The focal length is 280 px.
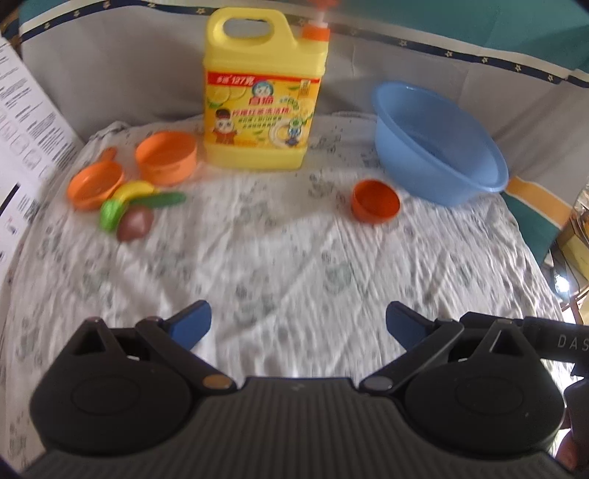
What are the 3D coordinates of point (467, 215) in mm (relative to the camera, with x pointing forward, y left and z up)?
(408, -294, 37)

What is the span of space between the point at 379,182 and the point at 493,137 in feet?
1.33

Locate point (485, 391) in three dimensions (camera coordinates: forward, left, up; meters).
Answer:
(0.048, -0.046, -0.038)

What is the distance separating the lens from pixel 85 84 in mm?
358

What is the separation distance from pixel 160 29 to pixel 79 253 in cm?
38.0

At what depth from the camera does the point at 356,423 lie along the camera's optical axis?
4.7 centimetres

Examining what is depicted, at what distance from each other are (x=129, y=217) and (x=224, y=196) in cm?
12.6

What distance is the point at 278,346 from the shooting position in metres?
0.24

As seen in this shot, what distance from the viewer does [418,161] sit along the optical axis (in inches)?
13.42

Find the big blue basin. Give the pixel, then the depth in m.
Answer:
(438, 144), 0.507 m

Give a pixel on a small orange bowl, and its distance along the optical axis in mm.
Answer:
[376,201], 363 mm

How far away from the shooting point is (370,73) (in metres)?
0.45

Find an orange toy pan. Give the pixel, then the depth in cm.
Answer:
(95, 181), 32.0 cm

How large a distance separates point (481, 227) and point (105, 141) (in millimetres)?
679

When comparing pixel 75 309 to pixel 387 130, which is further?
pixel 387 130

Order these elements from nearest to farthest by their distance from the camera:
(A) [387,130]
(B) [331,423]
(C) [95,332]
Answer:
(B) [331,423]
(C) [95,332]
(A) [387,130]

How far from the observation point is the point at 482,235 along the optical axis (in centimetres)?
38.4

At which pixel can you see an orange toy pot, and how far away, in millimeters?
(166, 157), 366 millimeters

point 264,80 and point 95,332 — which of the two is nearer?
point 95,332

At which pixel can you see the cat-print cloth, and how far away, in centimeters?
[295,258], 30.6 centimeters

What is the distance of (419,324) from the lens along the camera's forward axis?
0.351 ft

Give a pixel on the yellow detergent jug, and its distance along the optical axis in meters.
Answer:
[263,100], 0.305 meters

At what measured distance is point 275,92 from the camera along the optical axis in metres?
0.30
